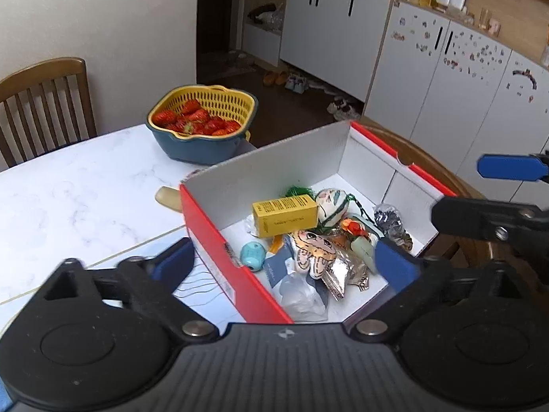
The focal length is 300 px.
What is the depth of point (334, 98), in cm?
243.8
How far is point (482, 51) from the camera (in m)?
1.272
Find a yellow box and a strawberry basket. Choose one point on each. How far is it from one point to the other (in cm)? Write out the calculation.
Yellow box: at (280, 216), depth ~ 32.2 cm
Strawberry basket: at (232, 105), depth ~ 54.7 cm
Offset across the image ~ 19.7 cm
Depth offset = 54.7 - 32.2 = 22.5 cm
Straight-line distance = sqrt(offset across the image**2 + depth offset**2) = sqrt(19.7**2 + 22.5**2) = 29.9 cm
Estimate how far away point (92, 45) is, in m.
0.899
